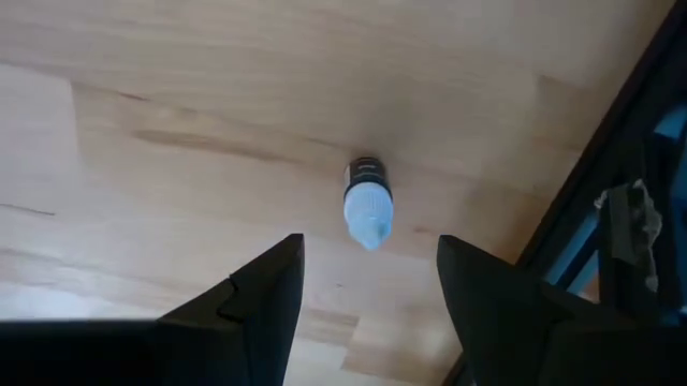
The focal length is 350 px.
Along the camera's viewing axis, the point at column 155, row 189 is 157 mm out.
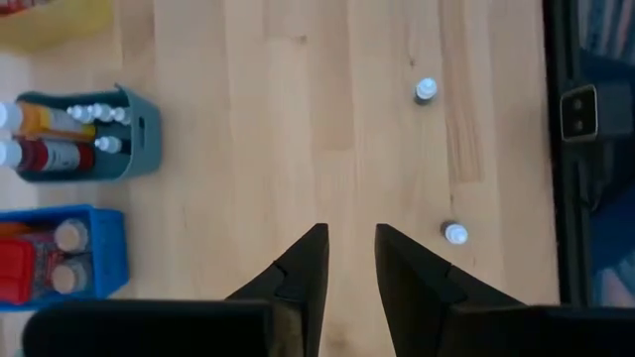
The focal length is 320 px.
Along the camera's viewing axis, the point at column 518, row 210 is 316 mm out.
